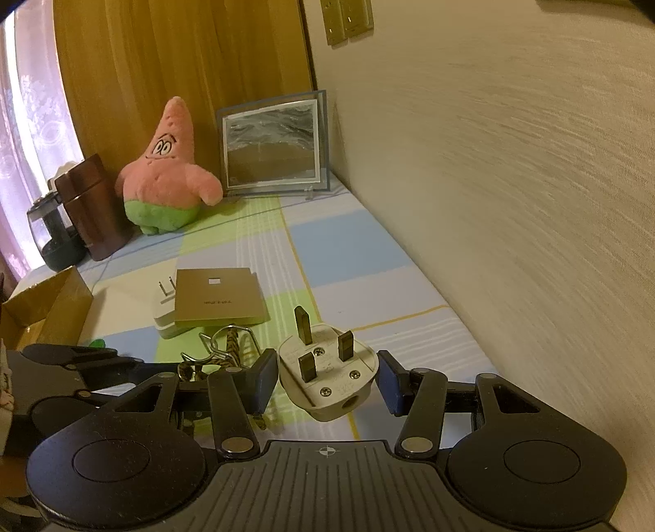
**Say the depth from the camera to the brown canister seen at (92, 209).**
17.2 in

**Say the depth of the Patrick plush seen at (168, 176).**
17.2 in

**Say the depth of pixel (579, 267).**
4.6 in

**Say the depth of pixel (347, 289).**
12.3 in

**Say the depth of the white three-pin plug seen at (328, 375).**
5.1 in

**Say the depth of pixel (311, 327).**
5.8 in

